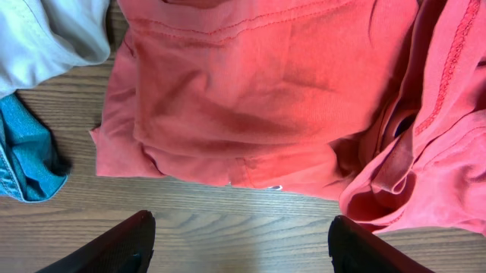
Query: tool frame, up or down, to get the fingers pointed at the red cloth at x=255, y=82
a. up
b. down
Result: a
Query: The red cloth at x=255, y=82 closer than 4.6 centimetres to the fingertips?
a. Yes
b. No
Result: b
